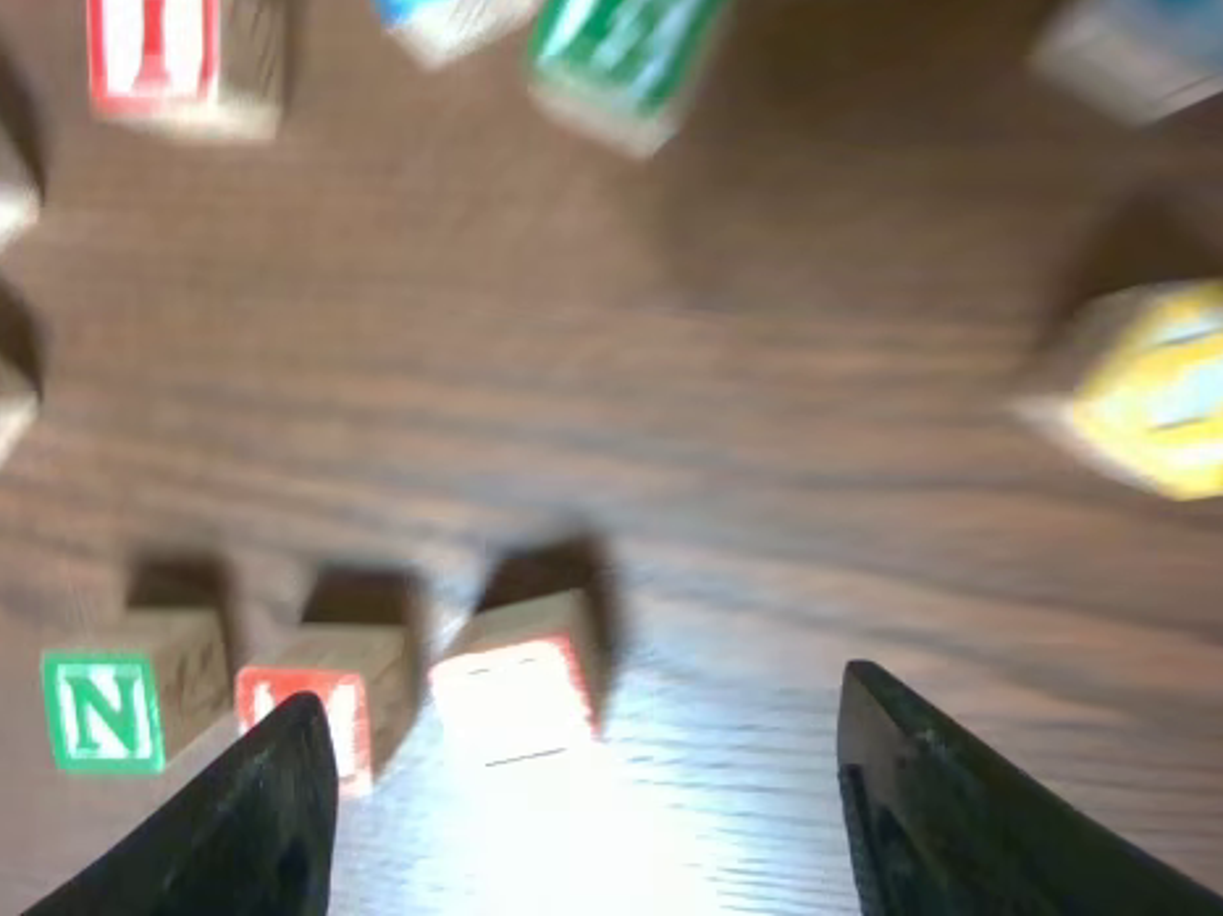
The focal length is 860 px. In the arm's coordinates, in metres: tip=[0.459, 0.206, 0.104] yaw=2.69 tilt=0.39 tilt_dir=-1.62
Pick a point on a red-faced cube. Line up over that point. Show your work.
Red-faced cube: at (187, 24)
Where the gripper would land: (635, 549)
Error right in the picture ≈ -0.092 m
Error up in the picture ≈ 0.114 m
Picture right, in the arm's axes = (cos(yaw), sin(yaw)) = (cos(2.69), sin(2.69)) = (-0.900, 0.436)
Picture up, in the arm's axes = (-sin(yaw), cos(yaw)) = (-0.436, -0.900)
Move = error right × picture right + error up × picture up = -0.092 × (-0.900, 0.436) + 0.114 × (-0.436, -0.900) = (0.033, -0.143) m
Target = tip + move = (0.459, 0.206) + (0.033, -0.143) = (0.492, 0.063) m
Length of the move = √(0.033² + (-0.143)²) = 0.147 m
Lined up before moving (within 0.02 m)? 0.147 ≥ 0.02, so no
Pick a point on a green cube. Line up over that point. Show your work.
Green cube: at (631, 22)
Where the gripper would land: (635, 549)
Error right in the picture ≈ 0.000 m
Error up in the picture ≈ 0.109 m
Picture right, in the arm's axes = (cos(yaw), sin(yaw)) = (cos(2.69), sin(2.69)) = (-0.900, 0.436)
Picture up, in the arm's axes = (-sin(yaw), cos(yaw)) = (-0.436, -0.900)
Move = error right × picture right + error up × picture up = 0.000 × (-0.900, 0.436) + 0.109 × (-0.436, -0.900) = (-0.048, -0.098) m
Target = tip + move = (0.459, 0.206) + (-0.048, -0.098) = (0.411, 0.108) m
Length of the move = √((-0.048)² + (-0.098)²) = 0.109 m
Lined up before moving (within 0.02 m)? 0.109 ≥ 0.02, so no
